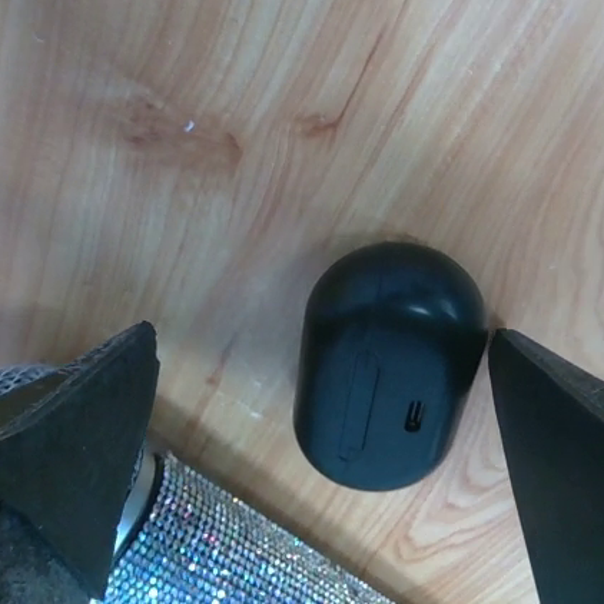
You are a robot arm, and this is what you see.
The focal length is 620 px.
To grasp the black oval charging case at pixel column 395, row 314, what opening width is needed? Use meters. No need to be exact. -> 0.04 meters
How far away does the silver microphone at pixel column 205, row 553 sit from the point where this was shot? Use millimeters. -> 153 millimeters
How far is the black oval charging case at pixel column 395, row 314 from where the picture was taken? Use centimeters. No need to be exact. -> 12 centimeters
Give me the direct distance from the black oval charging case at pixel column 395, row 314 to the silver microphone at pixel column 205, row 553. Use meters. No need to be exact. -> 0.08 meters
